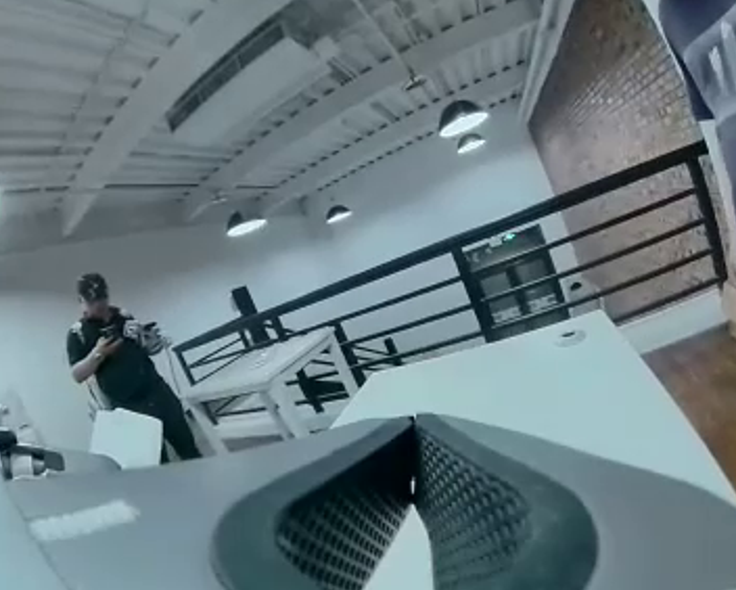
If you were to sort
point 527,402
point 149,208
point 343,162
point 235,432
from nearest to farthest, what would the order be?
point 527,402, point 235,432, point 149,208, point 343,162

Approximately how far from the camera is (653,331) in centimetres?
117.8

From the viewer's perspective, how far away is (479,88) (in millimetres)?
3415

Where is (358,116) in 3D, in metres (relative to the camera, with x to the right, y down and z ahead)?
(-0.164, -2.101, 3.424)

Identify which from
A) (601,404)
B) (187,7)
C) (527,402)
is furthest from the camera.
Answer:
(187,7)

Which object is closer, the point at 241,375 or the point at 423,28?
the point at 241,375

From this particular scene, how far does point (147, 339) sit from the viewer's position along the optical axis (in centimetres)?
157.2

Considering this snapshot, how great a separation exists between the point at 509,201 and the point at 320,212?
2.839 m

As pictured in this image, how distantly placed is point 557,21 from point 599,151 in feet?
3.929

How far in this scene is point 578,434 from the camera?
1.043 ft

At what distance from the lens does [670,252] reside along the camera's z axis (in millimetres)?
1611

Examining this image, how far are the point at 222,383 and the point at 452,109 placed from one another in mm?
2519

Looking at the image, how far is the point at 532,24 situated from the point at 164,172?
3893 millimetres

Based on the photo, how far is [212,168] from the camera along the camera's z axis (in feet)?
11.073

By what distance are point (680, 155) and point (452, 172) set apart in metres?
3.509

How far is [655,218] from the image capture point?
1675mm

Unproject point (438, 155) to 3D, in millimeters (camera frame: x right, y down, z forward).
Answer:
(976, -2015, 4223)

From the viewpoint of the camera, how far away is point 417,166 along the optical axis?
4.324 metres

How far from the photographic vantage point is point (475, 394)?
1.719 feet

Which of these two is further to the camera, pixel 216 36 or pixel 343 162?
pixel 343 162

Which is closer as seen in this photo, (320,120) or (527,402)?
(527,402)

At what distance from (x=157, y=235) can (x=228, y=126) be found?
1.875 meters

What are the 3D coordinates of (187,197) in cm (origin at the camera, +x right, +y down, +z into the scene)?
(-227.7, -115.3, 366.8)
